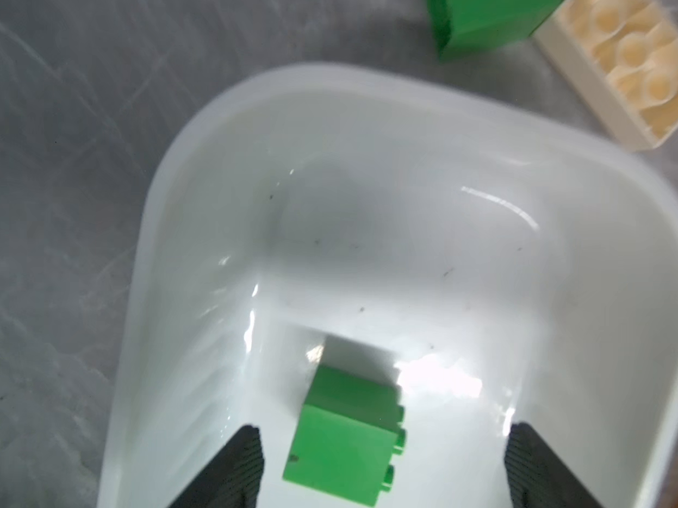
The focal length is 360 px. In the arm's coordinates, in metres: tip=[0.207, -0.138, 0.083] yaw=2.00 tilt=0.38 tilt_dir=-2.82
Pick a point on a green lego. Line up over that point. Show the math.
Green lego: pixel (344, 445)
Where the gripper would land: (382, 344)
Error right in the picture ~ -0.014 m
Error up in the picture ~ -0.024 m
Picture right, in the arm's axes = (cos(yaw), sin(yaw)) = (cos(2.00), sin(2.00)) = (-0.416, 0.909)
Picture up, in the arm's axes = (-sin(yaw), cos(yaw)) = (-0.909, -0.416)
Move = error right * picture right + error up * picture up = -0.014 * (-0.416, 0.909) + (-0.024) * (-0.909, -0.416) = (0.028, -0.003) m
Goal = tip + move = (0.207, -0.138) + (0.028, -0.003) = (0.235, -0.141) m
Length of the move = sqrt(0.028**2 + (-0.003)**2) = 0.028 m
Lined up already (within 0.02 m)? 0.028 >= 0.02, so no
